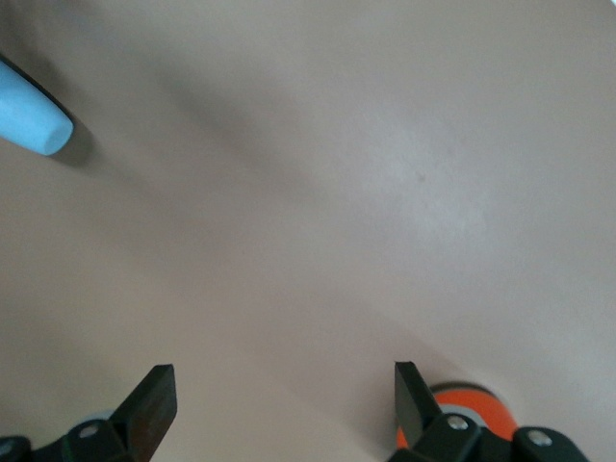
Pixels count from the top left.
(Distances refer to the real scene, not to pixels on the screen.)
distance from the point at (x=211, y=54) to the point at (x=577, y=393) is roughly 28 in
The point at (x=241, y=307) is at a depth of 21 in.
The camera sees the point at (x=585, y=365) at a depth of 21 in.
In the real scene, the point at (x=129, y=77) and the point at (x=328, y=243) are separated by 13 in, point to point.
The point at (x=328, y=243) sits 20 in from the camera.
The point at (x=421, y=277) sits 20 in from the camera.
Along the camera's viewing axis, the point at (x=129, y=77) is 18 in out.
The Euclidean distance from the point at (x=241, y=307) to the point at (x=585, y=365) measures 20 in.
